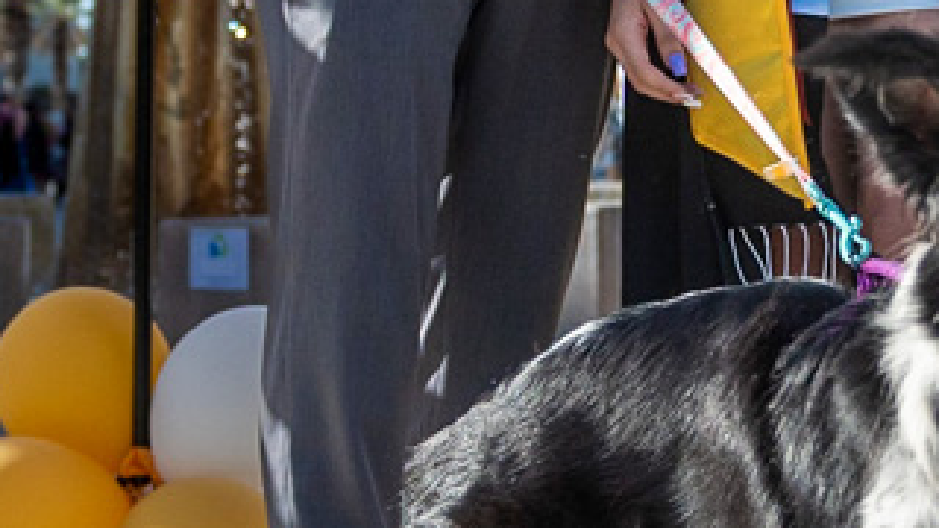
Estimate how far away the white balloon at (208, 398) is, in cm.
412.5
